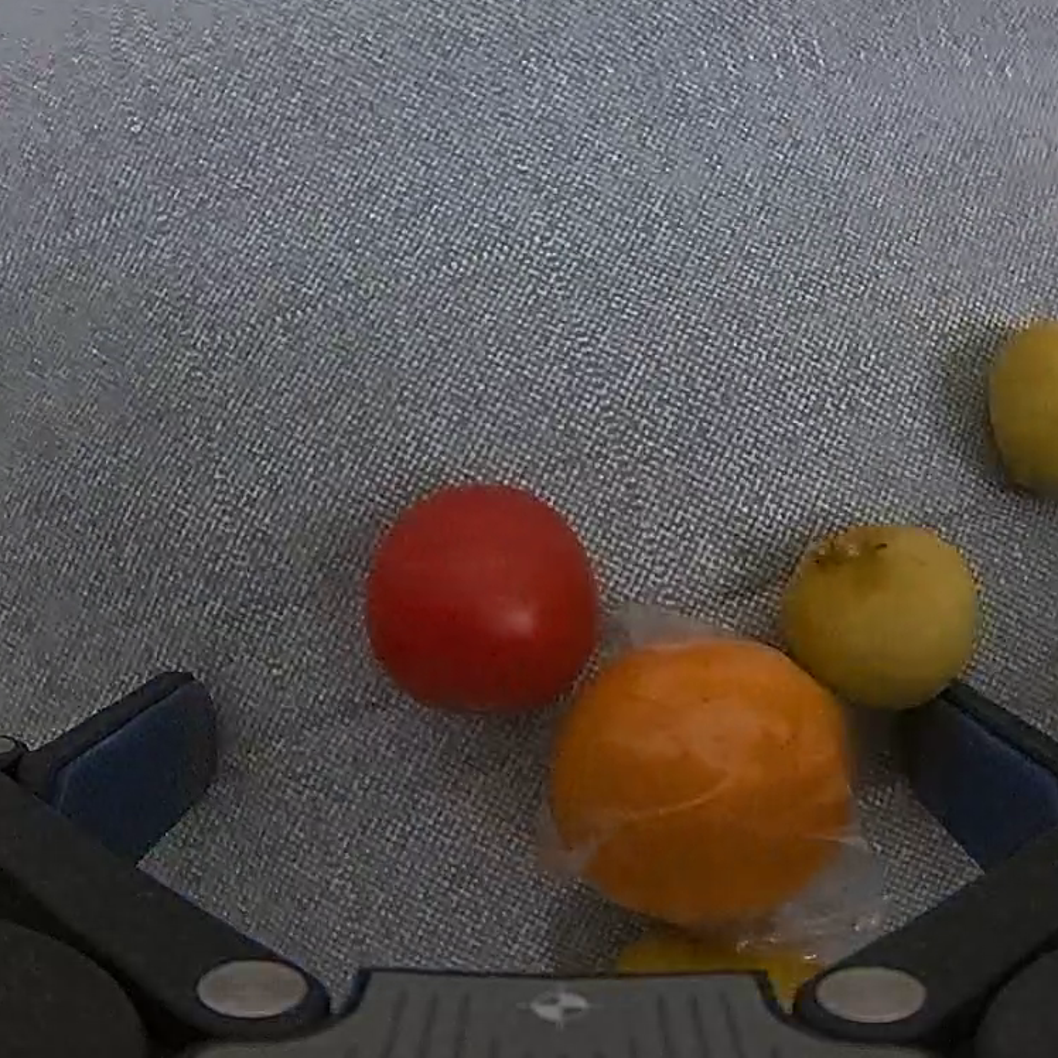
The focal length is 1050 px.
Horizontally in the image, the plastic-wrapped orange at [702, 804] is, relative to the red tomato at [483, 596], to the right.
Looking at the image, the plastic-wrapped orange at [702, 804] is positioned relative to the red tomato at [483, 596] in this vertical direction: down.
